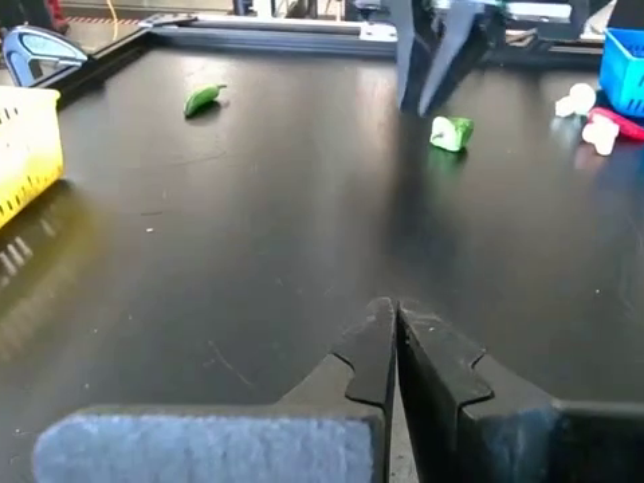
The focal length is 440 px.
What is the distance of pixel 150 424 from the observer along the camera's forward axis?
3.5cm

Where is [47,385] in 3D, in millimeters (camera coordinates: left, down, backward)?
(111, 59, -185)

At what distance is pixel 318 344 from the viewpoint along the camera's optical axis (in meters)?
0.195

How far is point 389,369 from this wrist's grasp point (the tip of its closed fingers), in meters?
0.041

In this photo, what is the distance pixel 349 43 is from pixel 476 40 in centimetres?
28.0

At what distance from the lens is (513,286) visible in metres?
0.222

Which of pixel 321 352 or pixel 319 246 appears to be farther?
pixel 319 246

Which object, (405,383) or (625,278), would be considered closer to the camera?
(405,383)

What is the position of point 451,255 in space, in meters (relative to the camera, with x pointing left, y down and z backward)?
(-0.074, 0.008, -0.243)

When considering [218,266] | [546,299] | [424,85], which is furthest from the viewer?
[424,85]

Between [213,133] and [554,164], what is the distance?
0.276m

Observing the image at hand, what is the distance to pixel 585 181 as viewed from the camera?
0.991 feet

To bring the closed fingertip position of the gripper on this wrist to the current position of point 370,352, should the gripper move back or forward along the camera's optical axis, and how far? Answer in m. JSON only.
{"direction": "back", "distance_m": 0.035}

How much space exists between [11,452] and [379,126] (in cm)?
31.9

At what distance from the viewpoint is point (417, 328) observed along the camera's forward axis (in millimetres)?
84

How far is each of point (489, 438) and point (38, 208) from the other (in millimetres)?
313

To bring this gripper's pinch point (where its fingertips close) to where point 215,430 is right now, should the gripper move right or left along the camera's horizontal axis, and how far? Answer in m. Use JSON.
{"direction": "left", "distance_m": 0.028}

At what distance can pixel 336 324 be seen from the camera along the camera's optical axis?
0.205 meters

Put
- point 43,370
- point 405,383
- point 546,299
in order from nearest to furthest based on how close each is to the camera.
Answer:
point 405,383, point 43,370, point 546,299

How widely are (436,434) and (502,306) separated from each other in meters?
0.158

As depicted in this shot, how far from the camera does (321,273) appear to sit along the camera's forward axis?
9.22 inches

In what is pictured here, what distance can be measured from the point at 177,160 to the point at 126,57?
278 mm

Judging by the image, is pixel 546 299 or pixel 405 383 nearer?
pixel 405 383

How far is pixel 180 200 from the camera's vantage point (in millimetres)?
293

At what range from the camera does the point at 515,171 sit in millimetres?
315

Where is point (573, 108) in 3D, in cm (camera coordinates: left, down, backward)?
(-23.9, -12.7, -39.3)

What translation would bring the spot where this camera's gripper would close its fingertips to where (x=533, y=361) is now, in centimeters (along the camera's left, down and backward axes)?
(-7.5, 3.3, -7.7)
